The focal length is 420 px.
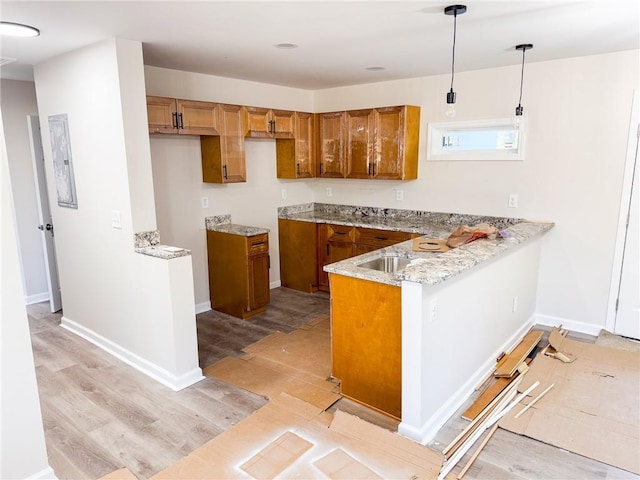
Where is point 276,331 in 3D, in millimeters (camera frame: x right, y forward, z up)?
(-411, 3926, -864)

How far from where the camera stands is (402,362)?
232 centimetres

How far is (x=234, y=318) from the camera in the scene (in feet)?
14.1

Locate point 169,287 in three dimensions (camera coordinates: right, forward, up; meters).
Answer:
(-1.03, 2.85, -0.33)

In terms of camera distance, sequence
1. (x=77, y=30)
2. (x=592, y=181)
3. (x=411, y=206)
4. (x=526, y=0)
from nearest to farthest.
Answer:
(x=526, y=0) < (x=77, y=30) < (x=592, y=181) < (x=411, y=206)

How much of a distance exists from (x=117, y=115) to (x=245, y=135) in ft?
5.33

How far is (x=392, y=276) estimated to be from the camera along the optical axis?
2.36m

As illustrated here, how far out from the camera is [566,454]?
7.41ft

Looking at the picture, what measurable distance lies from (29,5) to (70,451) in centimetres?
241

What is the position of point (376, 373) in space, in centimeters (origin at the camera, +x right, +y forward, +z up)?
(35, 257, -83)

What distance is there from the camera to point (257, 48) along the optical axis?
3115 mm

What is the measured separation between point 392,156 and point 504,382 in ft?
8.23

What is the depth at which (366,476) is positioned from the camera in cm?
192

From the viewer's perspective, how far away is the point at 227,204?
4.62m

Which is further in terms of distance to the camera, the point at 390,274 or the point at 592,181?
the point at 592,181

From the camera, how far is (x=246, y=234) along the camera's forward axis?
409 cm

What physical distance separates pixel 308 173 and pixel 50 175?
8.81ft

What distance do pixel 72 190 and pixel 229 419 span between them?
2351mm

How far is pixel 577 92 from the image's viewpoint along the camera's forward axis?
11.8 ft

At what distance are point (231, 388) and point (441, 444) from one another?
1.45 m

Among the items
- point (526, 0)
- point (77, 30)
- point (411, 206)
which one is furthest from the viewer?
point (411, 206)

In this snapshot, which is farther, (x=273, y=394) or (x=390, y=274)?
(x=273, y=394)

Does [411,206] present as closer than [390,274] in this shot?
No
